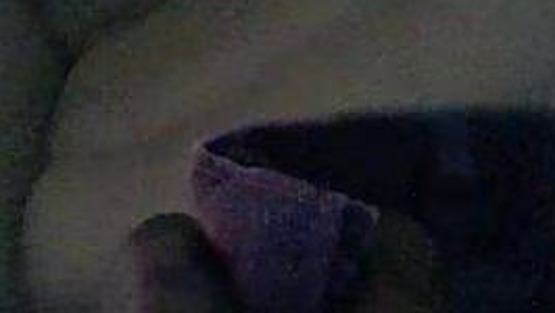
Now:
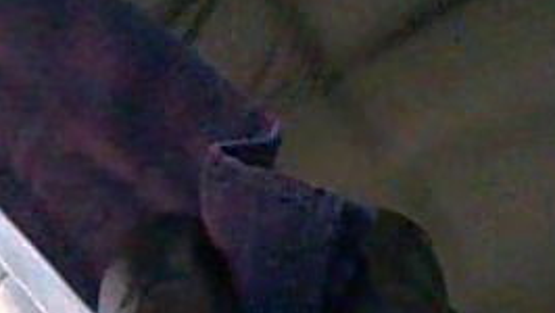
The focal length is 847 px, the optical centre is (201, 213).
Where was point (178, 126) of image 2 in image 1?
moved
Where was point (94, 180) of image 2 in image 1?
moved
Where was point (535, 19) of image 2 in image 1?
out of view
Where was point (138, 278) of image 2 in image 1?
on the gripper
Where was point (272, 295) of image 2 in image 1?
on the gripper
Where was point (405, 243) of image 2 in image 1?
on the gripper
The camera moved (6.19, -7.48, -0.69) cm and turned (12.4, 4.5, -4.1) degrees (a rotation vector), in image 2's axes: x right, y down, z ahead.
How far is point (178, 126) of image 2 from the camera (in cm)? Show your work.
In image 1: it moved, so can't triangulate
Estimated depth ≈ 11.1 cm
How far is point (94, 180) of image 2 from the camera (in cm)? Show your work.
In image 1: it moved, so can't triangulate
Estimated depth ≈ 11.8 cm
